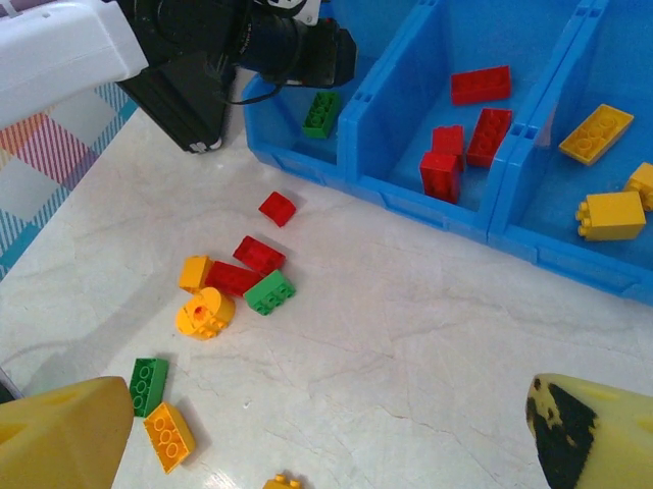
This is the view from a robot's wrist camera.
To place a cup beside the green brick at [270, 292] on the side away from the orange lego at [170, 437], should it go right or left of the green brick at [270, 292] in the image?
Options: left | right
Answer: right
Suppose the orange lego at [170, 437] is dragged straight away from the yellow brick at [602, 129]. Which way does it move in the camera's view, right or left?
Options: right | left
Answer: left
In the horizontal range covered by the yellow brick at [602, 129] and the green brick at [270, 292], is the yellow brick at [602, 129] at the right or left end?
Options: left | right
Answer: right
